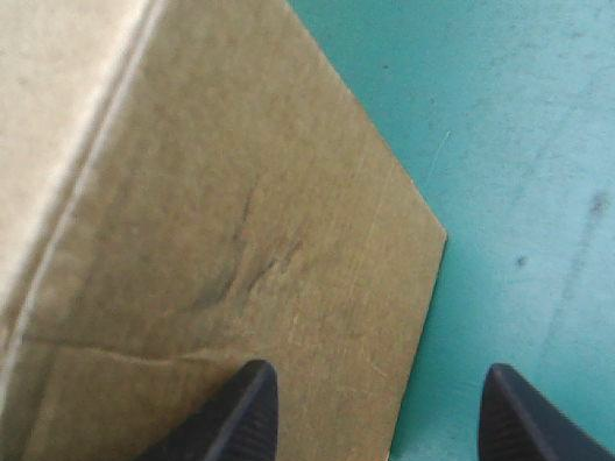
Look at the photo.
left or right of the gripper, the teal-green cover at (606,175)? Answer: right
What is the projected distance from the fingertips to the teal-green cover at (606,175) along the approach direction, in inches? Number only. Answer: 5.1
